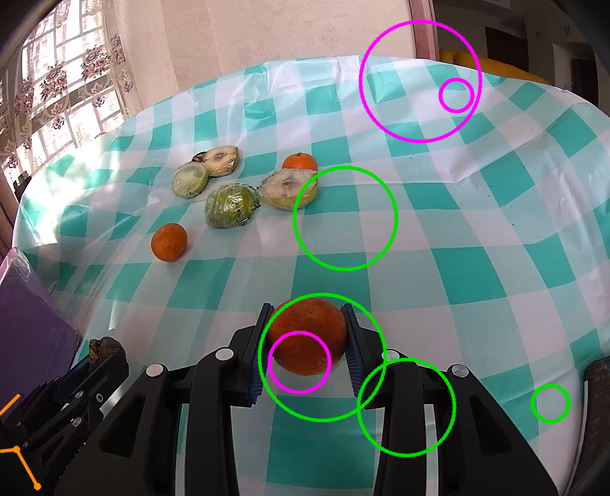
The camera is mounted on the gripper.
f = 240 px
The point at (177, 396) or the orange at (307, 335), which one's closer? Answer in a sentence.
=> The point at (177, 396) is the nearer one.
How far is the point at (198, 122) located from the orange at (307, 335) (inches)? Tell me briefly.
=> Looks like 17.4 inches.
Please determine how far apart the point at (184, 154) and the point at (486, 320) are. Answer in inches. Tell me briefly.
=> Estimated: 19.8 inches.
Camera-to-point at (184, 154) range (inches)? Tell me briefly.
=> 15.0 inches or so.
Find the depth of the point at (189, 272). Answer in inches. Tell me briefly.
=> About 8.1 inches.
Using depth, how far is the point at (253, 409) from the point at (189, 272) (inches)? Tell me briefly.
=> Just about 5.6 inches.
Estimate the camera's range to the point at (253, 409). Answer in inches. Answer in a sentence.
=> I'd estimate 4.5 inches.
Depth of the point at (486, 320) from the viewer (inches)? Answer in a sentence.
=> It's 4.9 inches away.
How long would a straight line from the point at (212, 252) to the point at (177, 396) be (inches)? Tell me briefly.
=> About 6.8 inches.
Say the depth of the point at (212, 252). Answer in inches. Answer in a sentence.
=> Its depth is about 8.7 inches.
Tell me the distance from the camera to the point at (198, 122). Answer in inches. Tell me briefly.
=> Somewhere near 14.3 inches.
